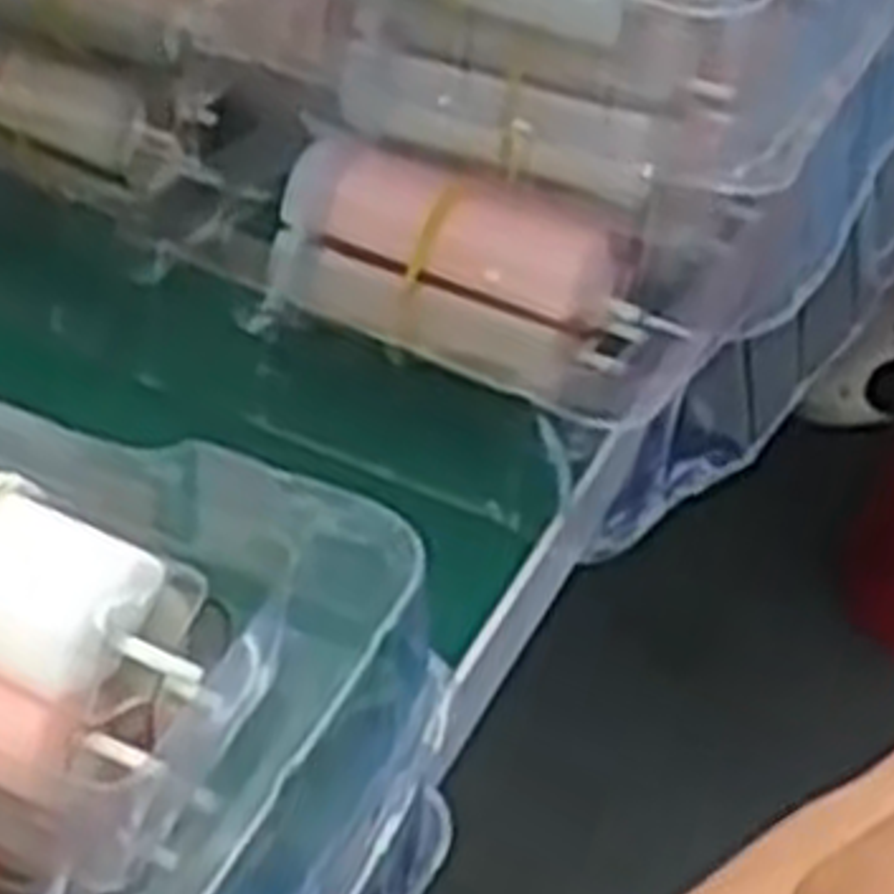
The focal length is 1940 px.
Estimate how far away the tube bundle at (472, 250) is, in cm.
35.6
